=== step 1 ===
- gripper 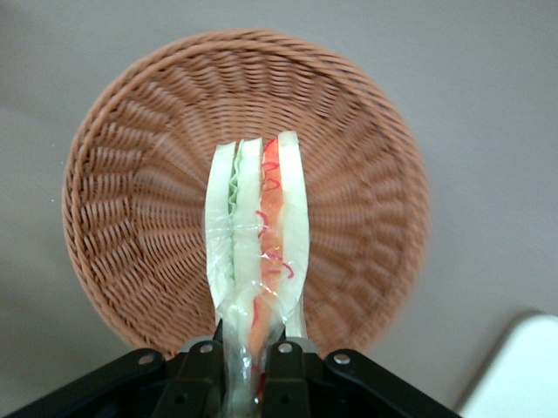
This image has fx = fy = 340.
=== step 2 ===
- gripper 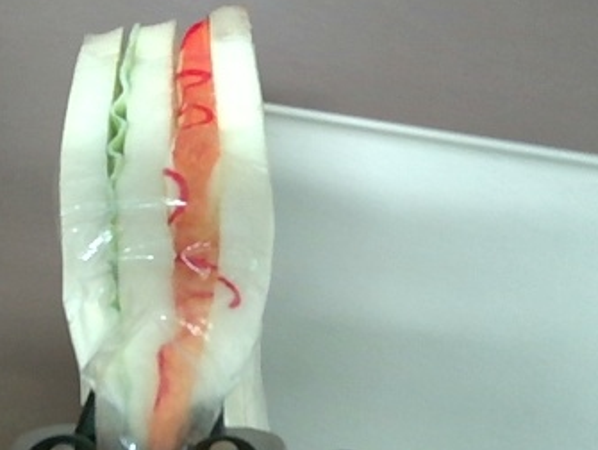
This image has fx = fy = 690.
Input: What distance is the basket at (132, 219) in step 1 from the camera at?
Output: 12.4 inches.
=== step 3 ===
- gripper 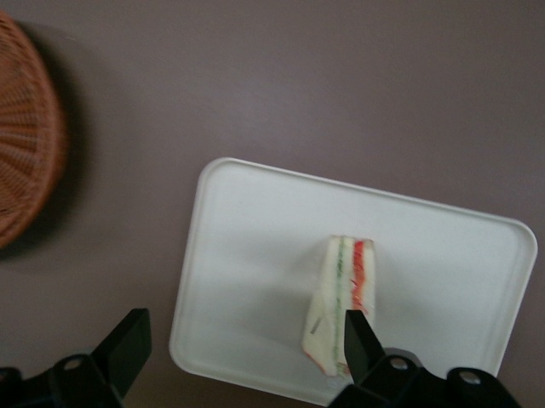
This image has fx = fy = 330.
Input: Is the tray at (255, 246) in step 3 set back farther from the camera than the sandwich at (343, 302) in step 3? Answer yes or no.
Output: Yes.
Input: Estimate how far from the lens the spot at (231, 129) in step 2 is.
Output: 6.5 inches.
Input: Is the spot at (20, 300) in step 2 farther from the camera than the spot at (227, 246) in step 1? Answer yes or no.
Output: Yes.
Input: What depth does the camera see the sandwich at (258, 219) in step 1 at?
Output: 6.2 inches.
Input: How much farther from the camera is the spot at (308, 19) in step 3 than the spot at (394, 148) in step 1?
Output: 3.9 inches.
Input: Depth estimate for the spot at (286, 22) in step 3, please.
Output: 14.0 inches.
